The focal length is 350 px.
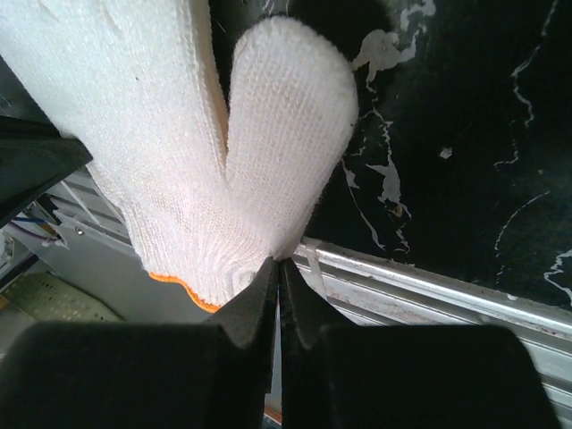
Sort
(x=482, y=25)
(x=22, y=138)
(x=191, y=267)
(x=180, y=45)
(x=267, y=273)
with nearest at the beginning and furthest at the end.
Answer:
(x=482, y=25) < (x=180, y=45) < (x=267, y=273) < (x=22, y=138) < (x=191, y=267)

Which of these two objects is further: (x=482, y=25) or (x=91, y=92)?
(x=91, y=92)

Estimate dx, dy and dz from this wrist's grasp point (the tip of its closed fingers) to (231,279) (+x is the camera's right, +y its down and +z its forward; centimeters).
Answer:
(-2.5, 1.1, 2.7)

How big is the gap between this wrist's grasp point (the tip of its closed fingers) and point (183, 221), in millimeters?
52

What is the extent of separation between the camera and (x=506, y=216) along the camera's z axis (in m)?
0.09

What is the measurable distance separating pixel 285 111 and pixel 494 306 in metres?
0.10

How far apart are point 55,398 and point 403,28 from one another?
82mm

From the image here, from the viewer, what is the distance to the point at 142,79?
0.374 feet

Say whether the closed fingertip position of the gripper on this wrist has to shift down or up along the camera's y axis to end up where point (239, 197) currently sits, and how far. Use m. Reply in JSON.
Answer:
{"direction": "up", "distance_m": 0.027}

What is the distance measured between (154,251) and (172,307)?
0.21m

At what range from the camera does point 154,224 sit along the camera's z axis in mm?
184

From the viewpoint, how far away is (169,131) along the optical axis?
12.6cm

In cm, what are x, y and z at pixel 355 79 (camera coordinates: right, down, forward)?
(1.7, -3.4, 8.6)

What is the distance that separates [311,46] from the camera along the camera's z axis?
0.256 feet

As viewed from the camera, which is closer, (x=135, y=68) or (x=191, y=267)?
(x=135, y=68)

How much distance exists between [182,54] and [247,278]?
10.2 centimetres

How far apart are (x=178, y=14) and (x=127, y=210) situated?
0.408 feet

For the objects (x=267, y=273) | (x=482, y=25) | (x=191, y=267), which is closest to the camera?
(x=482, y=25)

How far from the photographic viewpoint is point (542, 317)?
0.376 ft

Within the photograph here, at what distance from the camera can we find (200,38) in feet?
0.30

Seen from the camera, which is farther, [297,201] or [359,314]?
[359,314]

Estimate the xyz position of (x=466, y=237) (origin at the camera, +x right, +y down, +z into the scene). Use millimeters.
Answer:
(55, 6, 105)

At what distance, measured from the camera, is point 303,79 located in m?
0.08

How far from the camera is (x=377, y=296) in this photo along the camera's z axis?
0.16 meters

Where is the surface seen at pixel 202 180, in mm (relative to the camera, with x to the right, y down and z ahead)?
(-32, -14, 135)

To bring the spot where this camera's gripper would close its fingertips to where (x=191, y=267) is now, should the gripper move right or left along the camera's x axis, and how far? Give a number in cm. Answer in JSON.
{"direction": "left", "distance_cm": 4.9}

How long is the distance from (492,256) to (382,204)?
1.44 inches
